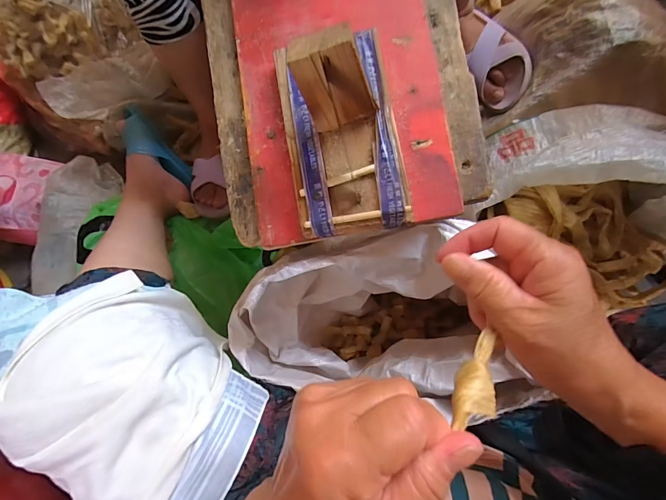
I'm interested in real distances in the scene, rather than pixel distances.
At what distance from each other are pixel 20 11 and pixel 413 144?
0.843 meters

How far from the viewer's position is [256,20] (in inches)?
13.09

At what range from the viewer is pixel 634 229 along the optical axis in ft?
1.825

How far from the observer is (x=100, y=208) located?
0.685 m

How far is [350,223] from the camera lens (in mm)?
282

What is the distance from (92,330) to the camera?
353 millimetres

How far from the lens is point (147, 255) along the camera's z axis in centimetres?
51.7

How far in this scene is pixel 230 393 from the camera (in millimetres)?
392

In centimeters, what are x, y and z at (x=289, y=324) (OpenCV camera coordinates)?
(-5.8, 10.0, 48.7)

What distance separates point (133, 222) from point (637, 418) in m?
0.598

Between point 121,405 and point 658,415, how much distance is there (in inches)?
15.23

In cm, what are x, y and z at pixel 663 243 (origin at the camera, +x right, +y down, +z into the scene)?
(50.3, -0.9, 55.5)

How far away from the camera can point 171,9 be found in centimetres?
50.5

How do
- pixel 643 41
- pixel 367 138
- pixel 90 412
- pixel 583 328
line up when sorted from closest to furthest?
1. pixel 583 328
2. pixel 367 138
3. pixel 90 412
4. pixel 643 41

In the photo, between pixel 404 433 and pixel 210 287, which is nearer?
pixel 404 433

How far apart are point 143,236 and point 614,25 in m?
0.709

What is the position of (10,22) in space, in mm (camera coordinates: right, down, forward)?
(-617, -435, 697)

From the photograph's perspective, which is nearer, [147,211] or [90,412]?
[90,412]

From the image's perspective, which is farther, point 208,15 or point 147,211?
point 147,211

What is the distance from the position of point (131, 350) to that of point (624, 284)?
2.266 ft

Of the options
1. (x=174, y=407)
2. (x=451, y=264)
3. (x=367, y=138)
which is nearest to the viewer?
(x=451, y=264)

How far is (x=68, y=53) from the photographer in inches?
28.42

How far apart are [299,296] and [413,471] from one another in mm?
329
